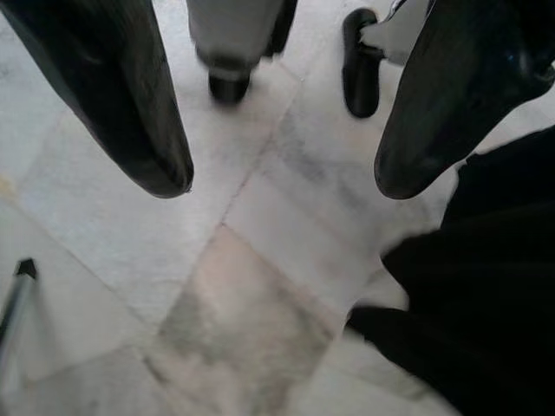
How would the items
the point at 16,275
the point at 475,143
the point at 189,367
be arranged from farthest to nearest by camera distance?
the point at 189,367
the point at 16,275
the point at 475,143

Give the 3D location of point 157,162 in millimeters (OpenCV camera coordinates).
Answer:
(-26, -11, 75)

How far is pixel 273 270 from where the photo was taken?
2.200ft

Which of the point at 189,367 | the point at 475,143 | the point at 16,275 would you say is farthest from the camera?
the point at 189,367

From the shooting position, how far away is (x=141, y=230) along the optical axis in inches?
24.61

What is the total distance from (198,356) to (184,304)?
0.347ft

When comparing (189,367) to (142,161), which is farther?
(189,367)

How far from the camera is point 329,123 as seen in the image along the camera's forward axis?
0.660 m

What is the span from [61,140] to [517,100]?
0.684 meters

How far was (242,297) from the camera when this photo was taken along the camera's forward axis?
26.17 inches

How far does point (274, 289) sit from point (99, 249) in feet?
1.073

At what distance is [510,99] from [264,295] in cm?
63.9

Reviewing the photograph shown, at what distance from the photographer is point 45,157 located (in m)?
0.591

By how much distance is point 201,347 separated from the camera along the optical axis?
2.164 ft

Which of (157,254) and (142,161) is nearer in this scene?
(142,161)

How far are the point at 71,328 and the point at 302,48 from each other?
65.4 cm

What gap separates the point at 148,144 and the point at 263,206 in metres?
0.586

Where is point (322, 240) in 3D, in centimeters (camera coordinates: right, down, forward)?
(8.6, 5.2, 68.2)

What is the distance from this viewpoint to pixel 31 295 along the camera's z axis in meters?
0.600

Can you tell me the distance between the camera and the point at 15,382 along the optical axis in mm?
605

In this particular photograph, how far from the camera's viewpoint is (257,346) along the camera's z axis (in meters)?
0.678

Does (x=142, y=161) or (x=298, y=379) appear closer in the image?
(x=142, y=161)

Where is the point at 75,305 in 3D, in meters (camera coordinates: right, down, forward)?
(-0.361, 0.163, 0.614)
